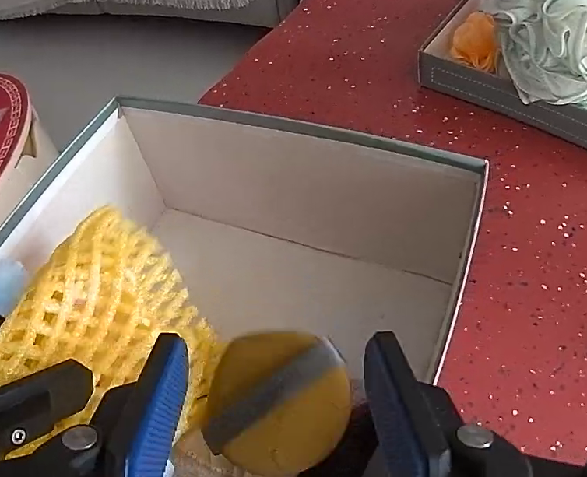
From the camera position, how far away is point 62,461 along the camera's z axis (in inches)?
2.70

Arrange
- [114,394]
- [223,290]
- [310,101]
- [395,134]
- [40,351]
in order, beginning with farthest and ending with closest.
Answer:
[310,101] → [395,134] → [223,290] → [40,351] → [114,394]

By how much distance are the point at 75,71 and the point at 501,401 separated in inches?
65.92

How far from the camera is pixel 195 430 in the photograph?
0.503 feet

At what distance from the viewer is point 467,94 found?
0.342 m

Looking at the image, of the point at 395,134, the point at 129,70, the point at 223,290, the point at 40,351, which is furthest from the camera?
the point at 129,70

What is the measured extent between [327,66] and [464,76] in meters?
0.126

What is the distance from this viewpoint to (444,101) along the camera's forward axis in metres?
0.355

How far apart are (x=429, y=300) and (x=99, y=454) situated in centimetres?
20.9

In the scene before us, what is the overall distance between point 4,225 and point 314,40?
13.32 inches

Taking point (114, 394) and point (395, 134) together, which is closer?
point (114, 394)

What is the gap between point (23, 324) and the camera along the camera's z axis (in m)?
0.139

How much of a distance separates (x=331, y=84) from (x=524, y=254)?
0.213 m

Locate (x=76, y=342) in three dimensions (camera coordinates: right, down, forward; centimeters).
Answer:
(-7.2, 3.5, 14.5)

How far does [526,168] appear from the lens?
30.4cm

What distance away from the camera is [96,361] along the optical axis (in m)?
0.145

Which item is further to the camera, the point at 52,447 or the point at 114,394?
the point at 114,394

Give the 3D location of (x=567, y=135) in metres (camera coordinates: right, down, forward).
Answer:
(0.203, -0.074, 0.306)

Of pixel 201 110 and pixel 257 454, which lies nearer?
pixel 257 454

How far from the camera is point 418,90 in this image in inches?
14.48

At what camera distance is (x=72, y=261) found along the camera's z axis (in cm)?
15.7

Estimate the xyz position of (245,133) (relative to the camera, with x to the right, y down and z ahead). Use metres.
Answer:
(-0.023, -0.051, 0.226)

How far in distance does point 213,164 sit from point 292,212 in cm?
5.0
